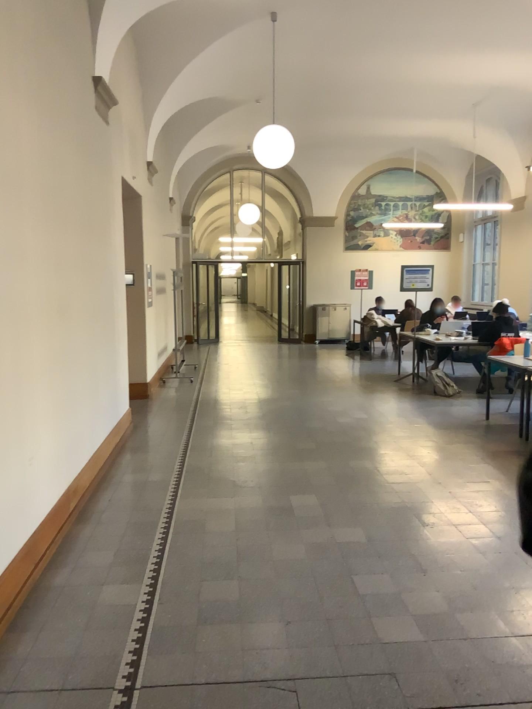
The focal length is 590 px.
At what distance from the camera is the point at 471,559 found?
10.8ft

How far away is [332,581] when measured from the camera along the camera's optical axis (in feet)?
9.97

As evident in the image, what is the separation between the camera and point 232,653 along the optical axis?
2.46 meters

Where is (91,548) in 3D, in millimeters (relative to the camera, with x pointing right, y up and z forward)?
(-1004, -1168, 3408)

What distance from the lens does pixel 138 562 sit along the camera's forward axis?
3258 millimetres

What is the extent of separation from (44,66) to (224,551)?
301 cm

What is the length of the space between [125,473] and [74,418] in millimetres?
920

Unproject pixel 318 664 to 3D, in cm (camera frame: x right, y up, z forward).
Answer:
(22, -129, 239)

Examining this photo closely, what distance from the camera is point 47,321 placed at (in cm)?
337

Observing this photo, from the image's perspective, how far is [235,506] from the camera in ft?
13.3

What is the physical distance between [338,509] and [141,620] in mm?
1693

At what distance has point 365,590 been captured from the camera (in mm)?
2957

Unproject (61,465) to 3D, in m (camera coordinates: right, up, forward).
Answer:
(-1.26, -0.73, 3.63)

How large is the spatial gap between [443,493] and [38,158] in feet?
11.3

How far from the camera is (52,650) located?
2461mm

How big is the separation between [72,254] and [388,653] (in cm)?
304

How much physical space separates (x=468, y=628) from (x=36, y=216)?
297 cm

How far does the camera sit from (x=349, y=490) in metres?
4.36
